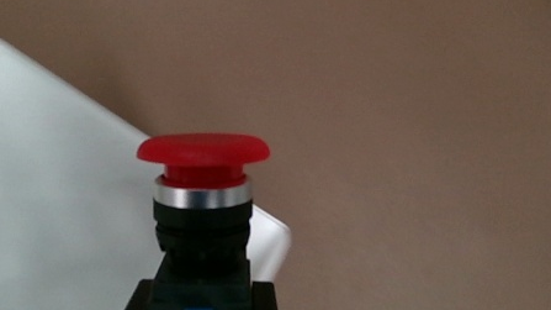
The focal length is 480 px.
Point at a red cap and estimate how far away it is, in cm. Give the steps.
Location: (202, 159)
Edge pixels: (147, 161), (260, 161)
Apparent span = 260 - 147 = 113 px
Real span ≈ 3.2 cm
Distance from the camera = focal length * real span / apparent span = 480 * 3.2 / 113 = 13.6 cm
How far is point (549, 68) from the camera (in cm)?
46.6
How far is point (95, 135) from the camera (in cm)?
33.9
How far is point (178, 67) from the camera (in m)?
0.484
